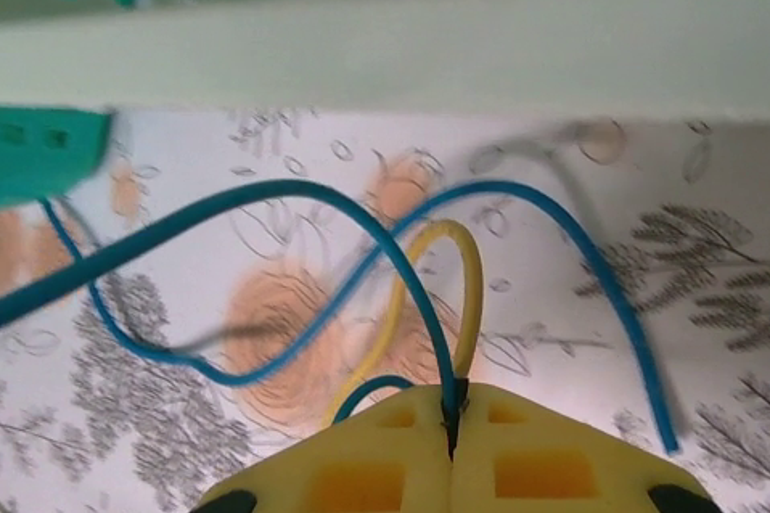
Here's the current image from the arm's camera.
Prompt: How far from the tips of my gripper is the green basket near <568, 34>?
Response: about 0.067 metres

